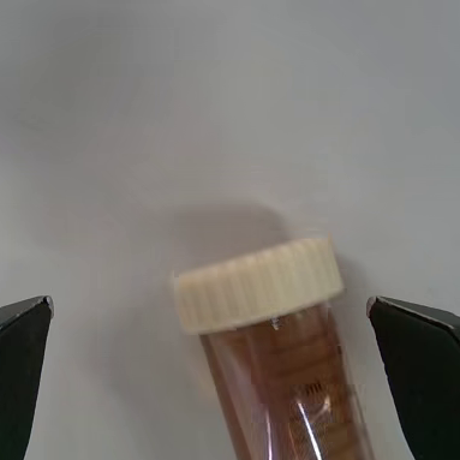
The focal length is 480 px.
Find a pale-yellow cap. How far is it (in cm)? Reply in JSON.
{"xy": [255, 287], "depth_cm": 9.9}
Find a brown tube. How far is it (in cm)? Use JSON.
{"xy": [287, 399], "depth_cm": 10.3}
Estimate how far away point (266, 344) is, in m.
0.103
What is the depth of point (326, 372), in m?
0.104
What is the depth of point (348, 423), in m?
0.105
